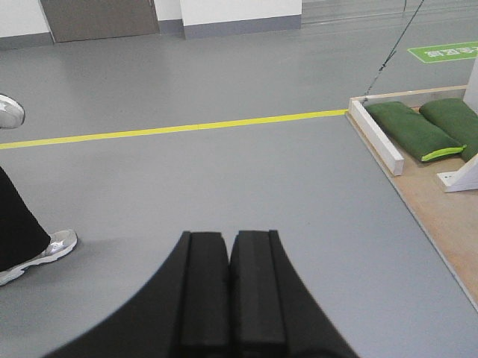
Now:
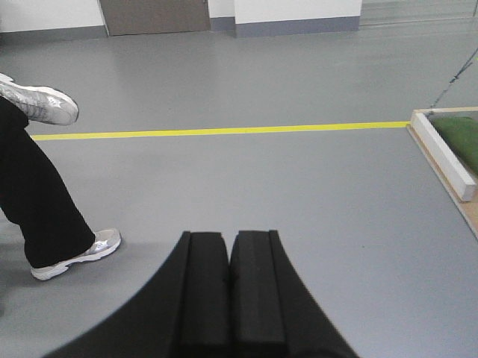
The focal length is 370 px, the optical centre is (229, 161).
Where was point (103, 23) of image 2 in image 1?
[48, 30]
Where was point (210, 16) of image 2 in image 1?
[158, 19]
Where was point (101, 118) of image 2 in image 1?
[51, 125]
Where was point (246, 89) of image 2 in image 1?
[196, 88]
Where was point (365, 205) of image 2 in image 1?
[310, 187]
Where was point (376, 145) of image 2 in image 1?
[319, 132]
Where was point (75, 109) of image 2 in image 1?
[21, 111]
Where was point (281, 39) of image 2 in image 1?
[229, 39]
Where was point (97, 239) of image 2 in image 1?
[53, 241]
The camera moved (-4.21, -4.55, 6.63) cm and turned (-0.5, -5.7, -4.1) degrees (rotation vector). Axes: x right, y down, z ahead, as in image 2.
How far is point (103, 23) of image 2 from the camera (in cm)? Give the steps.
Same point in image 1: (48, 30)
Lens distortion: small
With the camera's turn undone = (48, 30) rotated by (0.5, 5.7, 4.1) degrees = (101, 21)
Disparity in x = 101 - 103 = -2 px, too small to triangulate
Depth by eye ~ 345.0 cm
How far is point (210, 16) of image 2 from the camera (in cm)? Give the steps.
Same point in image 1: (158, 19)
Lens distortion: small
With the camera's turn undone = (158, 19) rotated by (0.5, 5.7, 4.1) degrees = (206, 14)
Disparity in x = 206 - 210 = -4 px, too small to triangulate
Depth by eye ~ 328.7 cm
